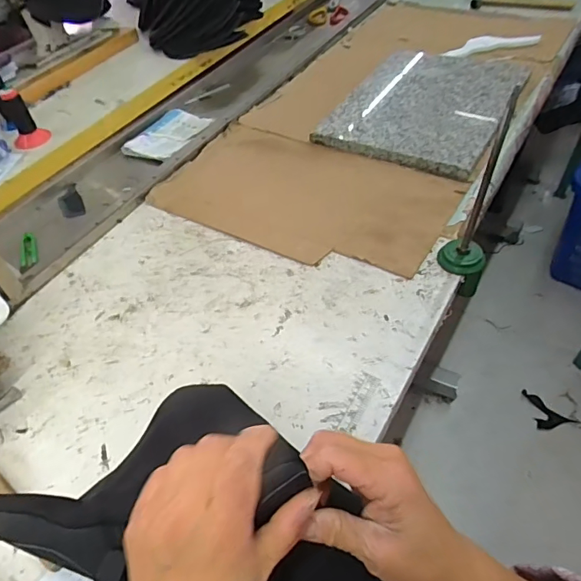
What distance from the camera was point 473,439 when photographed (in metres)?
1.23

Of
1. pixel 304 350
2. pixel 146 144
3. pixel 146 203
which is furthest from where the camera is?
pixel 146 144

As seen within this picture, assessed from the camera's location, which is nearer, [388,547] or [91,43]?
[388,547]

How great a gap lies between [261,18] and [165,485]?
1.21m

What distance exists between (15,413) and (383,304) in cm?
48.0

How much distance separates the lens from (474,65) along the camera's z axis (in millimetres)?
1013

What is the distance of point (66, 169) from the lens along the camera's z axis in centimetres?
87.6

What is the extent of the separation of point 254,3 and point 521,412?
120.3 centimetres

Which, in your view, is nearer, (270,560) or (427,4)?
(270,560)

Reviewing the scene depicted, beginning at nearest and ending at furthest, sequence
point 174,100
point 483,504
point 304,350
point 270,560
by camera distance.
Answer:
point 270,560, point 304,350, point 174,100, point 483,504

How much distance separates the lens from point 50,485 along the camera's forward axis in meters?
0.48

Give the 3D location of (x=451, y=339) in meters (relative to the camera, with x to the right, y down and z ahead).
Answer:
(0.456, 0.142, 1.348)

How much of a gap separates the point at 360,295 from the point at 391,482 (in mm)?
396

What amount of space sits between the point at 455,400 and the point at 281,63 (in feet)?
3.19

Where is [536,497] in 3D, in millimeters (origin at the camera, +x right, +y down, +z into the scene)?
(605, 513, 1145)

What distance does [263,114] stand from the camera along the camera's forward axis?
975mm

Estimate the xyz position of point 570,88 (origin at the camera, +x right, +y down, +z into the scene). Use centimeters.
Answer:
(80.0, -57.6, 142.7)

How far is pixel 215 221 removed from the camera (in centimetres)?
75.7

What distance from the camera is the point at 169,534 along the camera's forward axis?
220 mm

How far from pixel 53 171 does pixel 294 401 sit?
2.103 ft

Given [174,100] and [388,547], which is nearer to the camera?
[388,547]

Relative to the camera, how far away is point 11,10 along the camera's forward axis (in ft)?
3.41

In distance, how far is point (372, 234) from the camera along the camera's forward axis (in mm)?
716
